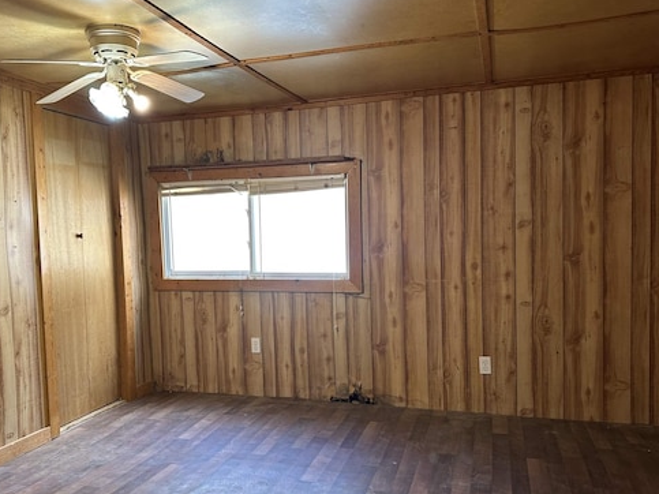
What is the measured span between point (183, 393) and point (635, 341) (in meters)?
3.39

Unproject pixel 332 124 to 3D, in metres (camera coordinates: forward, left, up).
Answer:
(4.54, -0.01, 0.91)

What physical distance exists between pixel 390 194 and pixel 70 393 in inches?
107

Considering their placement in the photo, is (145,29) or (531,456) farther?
(531,456)

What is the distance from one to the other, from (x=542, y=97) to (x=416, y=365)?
204 cm

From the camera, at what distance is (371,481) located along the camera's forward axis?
3150 mm

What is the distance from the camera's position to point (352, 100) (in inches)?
176

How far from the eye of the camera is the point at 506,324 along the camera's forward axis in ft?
13.9

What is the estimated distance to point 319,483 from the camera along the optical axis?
10.2 ft

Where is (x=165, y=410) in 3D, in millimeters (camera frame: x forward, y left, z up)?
(4416, 1248, -1243)

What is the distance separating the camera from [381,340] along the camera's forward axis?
448 cm

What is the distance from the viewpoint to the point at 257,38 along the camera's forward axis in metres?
3.02

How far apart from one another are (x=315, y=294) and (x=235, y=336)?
779mm

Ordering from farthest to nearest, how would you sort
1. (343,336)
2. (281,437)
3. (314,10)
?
(343,336) → (281,437) → (314,10)

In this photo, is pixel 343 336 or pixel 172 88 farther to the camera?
pixel 343 336

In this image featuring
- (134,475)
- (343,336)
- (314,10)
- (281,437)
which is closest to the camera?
(314,10)

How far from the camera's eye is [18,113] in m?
3.66

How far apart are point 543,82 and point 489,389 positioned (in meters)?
2.12

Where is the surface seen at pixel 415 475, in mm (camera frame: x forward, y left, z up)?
(3218, -465, -1241)

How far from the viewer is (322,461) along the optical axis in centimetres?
342

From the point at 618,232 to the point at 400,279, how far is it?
146 cm

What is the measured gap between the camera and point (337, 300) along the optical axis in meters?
4.58
